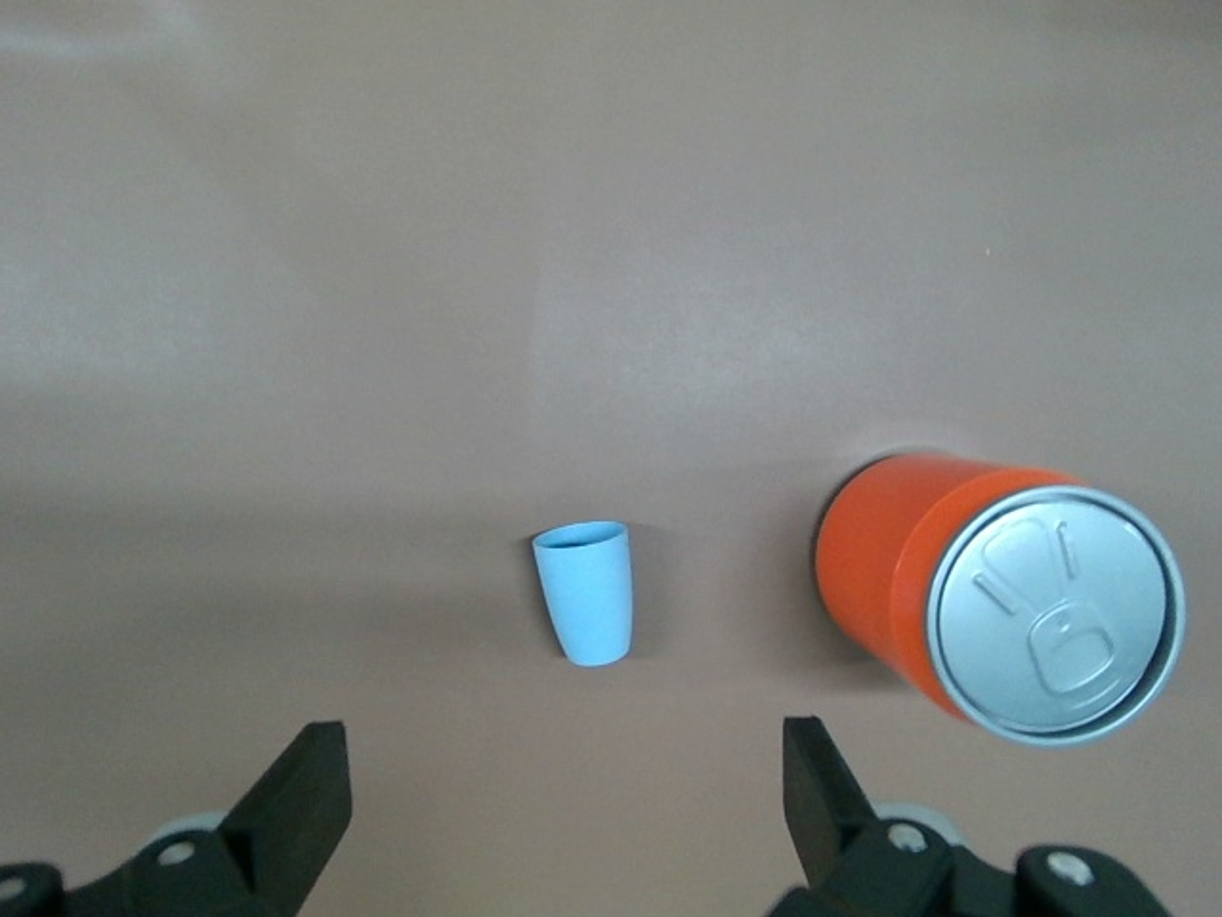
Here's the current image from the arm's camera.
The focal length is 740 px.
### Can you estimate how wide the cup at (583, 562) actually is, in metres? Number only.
0.070

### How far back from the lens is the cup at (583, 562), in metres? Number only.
0.579

